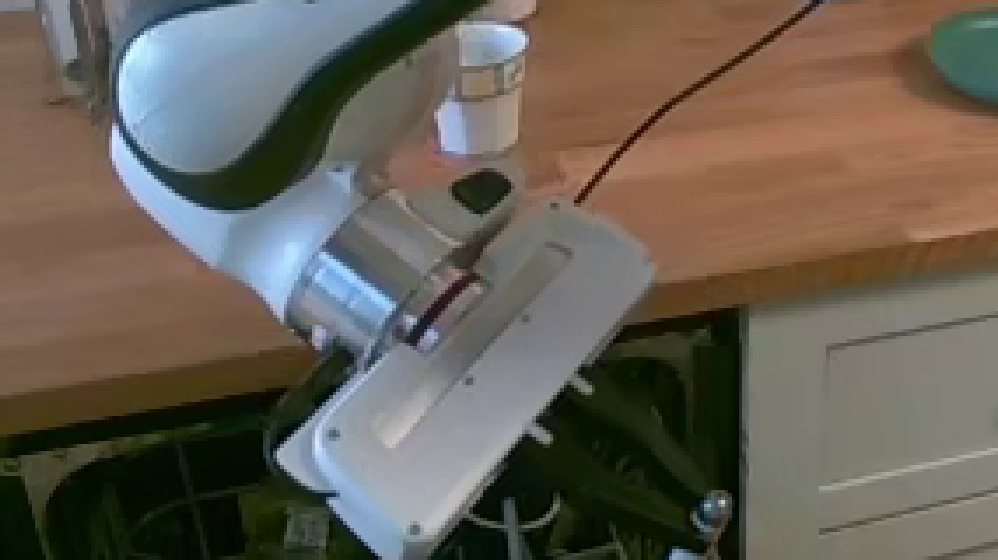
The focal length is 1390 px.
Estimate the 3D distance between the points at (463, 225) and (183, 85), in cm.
17.2
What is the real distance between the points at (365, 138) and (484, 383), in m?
0.13
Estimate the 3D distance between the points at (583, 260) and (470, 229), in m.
0.06
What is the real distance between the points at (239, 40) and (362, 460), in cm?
19.7
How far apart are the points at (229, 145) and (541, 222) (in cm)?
19.8
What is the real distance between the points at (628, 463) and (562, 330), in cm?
7.2
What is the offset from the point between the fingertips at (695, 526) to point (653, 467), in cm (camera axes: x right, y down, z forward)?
-2.0, -2.8, 0.1
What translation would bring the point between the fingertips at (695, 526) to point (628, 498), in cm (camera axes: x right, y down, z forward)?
-3.1, -1.7, -1.3
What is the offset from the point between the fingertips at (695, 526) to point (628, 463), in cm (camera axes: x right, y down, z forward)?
-3.2, -2.9, 0.3
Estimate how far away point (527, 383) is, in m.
0.66
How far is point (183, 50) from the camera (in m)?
0.56
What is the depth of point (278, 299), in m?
0.66
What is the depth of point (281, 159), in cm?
56.6
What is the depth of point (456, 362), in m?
0.66
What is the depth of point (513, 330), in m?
0.68
